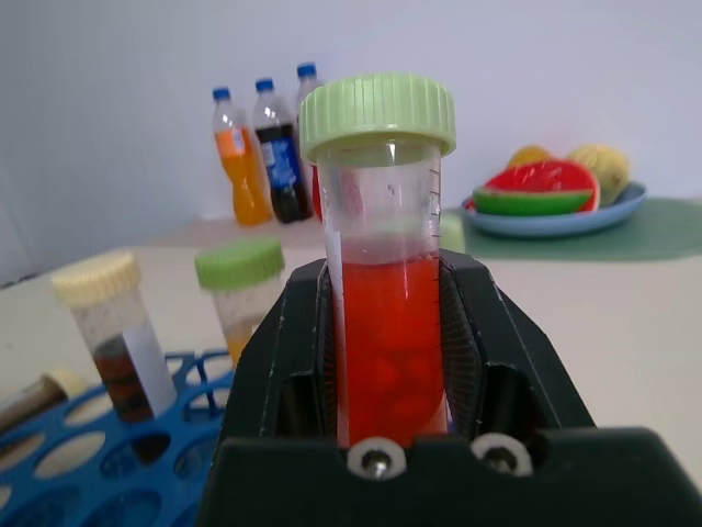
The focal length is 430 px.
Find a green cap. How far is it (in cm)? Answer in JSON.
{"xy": [252, 260], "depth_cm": 16.6}
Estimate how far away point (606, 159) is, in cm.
48.0
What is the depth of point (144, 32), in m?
0.84
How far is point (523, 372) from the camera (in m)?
0.06
